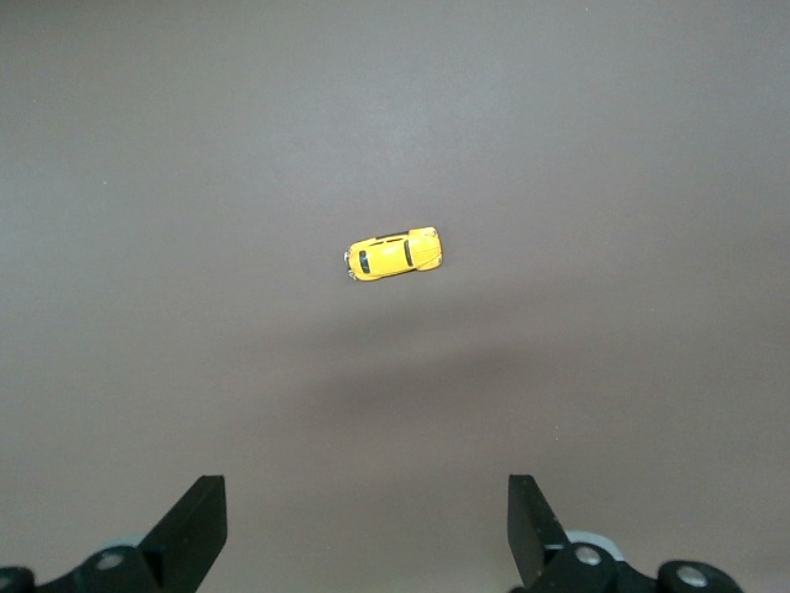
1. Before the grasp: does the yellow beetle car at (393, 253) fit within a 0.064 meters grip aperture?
yes
